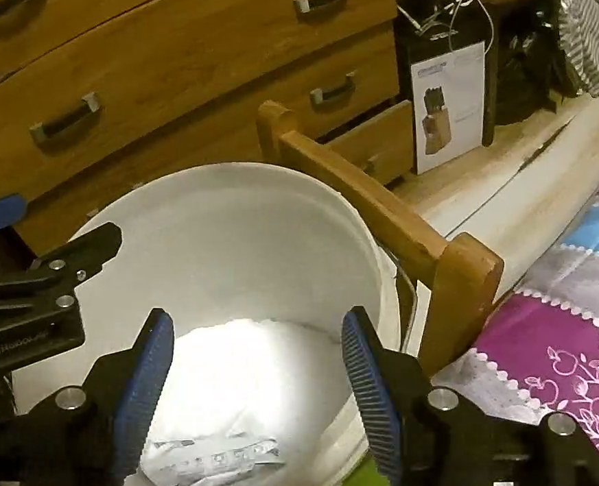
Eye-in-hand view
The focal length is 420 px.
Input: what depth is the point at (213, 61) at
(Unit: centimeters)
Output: 58.1 centimeters
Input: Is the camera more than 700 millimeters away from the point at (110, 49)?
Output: no
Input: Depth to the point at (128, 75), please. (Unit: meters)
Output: 0.520 meters
